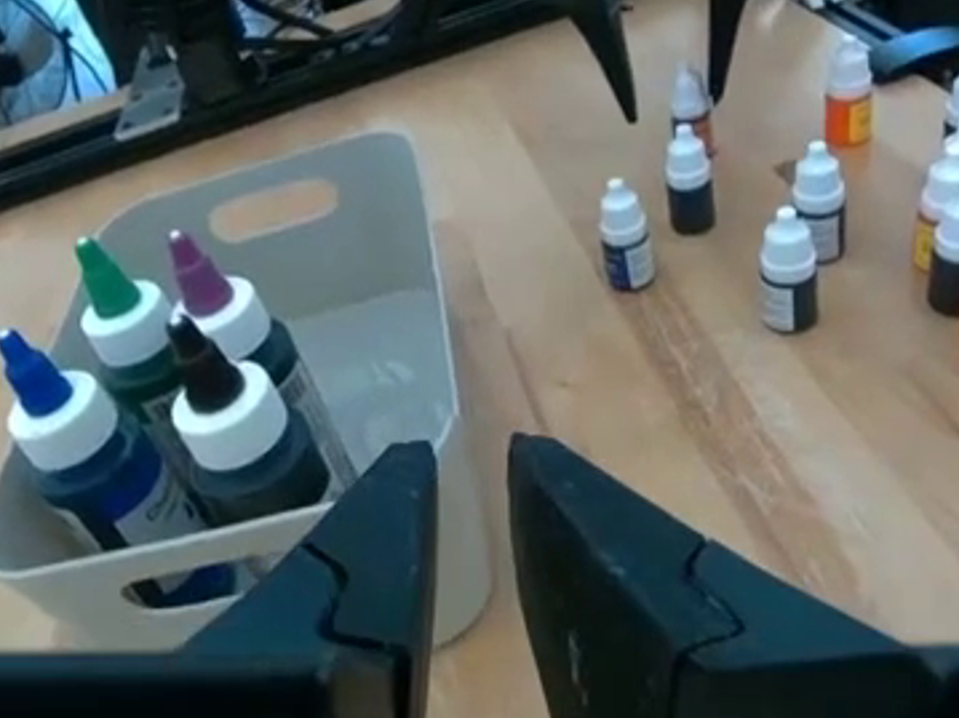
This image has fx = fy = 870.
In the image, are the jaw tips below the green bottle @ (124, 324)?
Yes.
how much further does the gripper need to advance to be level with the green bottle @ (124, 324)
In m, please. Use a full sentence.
The axial distance from the jaws to the green bottle @ (124, 324) is 0.156m.
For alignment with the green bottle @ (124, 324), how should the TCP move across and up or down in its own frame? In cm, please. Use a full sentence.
To center the green bottle @ (124, 324) on the tool axis, the gripper moves 9.2cm to the left and 4.1cm down.
